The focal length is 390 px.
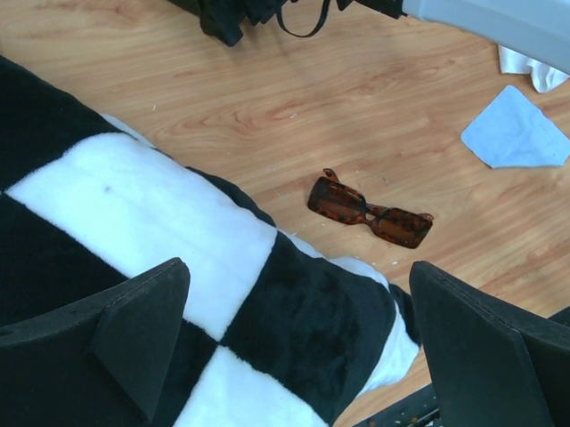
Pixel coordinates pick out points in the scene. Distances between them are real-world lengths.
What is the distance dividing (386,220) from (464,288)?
0.337 meters

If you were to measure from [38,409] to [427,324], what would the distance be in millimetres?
108

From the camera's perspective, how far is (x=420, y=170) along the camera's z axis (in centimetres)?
49.1

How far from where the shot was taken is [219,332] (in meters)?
0.226

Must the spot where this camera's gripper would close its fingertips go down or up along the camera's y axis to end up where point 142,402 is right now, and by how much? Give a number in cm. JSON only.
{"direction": "down", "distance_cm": 3.3}

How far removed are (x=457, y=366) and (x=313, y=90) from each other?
443 millimetres

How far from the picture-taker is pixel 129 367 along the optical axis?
0.329 feet

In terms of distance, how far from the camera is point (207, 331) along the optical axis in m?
0.223

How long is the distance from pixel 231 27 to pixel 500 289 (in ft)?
1.467

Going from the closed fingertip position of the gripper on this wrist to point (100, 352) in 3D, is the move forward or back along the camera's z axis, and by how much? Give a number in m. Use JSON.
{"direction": "back", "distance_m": 0.063}

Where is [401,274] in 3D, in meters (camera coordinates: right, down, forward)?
(0.137, 0.072, 0.447)

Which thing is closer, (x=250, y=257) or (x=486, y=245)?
(x=250, y=257)

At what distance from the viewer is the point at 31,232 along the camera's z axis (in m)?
0.211

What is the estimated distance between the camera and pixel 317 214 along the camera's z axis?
45.1 cm

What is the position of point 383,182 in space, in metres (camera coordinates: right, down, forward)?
(0.123, -0.038, 0.477)

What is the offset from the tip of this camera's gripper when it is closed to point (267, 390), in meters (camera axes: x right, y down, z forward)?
(-0.016, 0.086, 0.081)

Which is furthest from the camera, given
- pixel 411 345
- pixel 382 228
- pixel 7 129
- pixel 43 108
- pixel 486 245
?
pixel 486 245

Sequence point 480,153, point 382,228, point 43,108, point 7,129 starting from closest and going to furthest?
point 7,129 < point 43,108 < point 382,228 < point 480,153

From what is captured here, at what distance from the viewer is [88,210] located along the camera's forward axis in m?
0.228

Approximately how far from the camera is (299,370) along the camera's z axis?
0.809ft

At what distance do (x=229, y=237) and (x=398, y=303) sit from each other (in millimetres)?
223

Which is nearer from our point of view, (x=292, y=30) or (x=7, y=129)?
(x=7, y=129)

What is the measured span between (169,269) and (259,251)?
0.139m

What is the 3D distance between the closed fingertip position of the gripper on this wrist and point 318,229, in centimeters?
29.9

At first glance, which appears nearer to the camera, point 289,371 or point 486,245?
point 289,371

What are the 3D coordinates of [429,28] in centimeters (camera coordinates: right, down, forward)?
(21.4, -27.5, 55.9)

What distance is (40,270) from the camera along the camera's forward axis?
0.205 metres
